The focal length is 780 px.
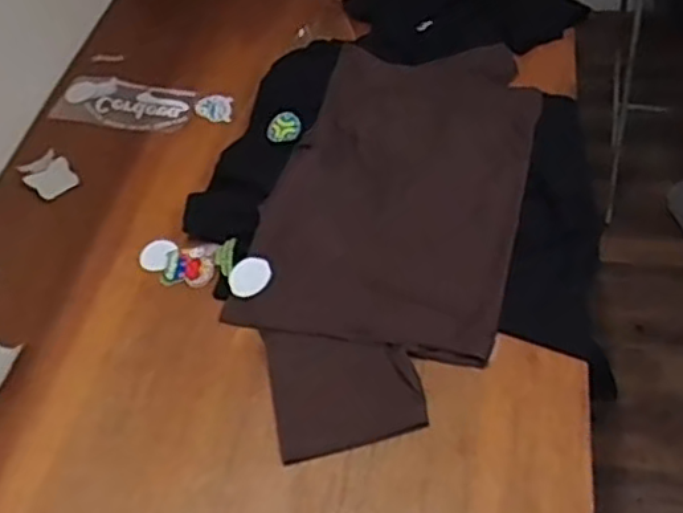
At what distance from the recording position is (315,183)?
3.643 ft

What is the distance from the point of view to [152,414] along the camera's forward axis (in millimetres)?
955

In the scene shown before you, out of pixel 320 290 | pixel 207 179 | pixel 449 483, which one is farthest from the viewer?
pixel 207 179

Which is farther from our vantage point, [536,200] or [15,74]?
[15,74]

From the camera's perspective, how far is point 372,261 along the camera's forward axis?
102.9cm

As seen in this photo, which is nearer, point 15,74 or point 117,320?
point 117,320

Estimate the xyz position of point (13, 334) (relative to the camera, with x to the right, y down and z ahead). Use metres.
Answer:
(-0.429, 0.102, 1.056)

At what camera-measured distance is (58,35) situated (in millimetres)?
1401

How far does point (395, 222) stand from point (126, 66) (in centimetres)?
64.5

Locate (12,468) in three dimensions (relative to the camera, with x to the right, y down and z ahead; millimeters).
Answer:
(-384, 248, 944)

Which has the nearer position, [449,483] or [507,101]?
[449,483]

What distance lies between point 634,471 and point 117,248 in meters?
1.175

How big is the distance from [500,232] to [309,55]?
1.583 feet

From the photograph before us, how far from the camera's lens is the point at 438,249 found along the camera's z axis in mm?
1036

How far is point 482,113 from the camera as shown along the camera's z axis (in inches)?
45.82

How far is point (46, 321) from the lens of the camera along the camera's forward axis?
3.482 ft

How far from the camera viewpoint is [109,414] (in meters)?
0.966

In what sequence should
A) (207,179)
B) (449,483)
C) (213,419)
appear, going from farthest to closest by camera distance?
(207,179) → (213,419) → (449,483)

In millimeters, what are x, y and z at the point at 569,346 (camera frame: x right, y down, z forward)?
(283, 111, 948)

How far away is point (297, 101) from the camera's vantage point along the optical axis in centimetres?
123.8

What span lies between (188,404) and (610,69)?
175.7cm

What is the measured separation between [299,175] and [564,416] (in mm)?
500

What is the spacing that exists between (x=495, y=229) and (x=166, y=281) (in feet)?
1.489
